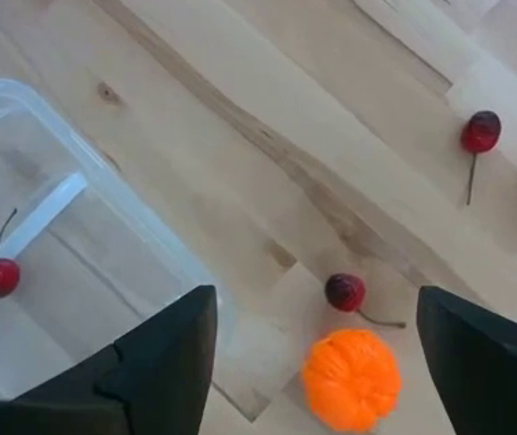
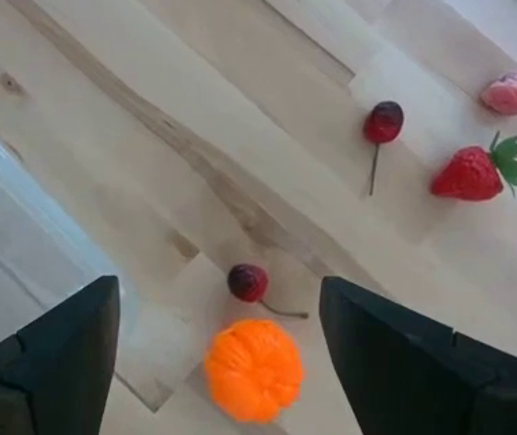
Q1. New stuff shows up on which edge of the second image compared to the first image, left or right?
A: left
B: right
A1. B

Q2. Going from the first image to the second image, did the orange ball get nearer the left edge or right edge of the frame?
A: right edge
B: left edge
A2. B

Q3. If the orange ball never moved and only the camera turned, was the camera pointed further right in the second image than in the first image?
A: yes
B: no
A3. A

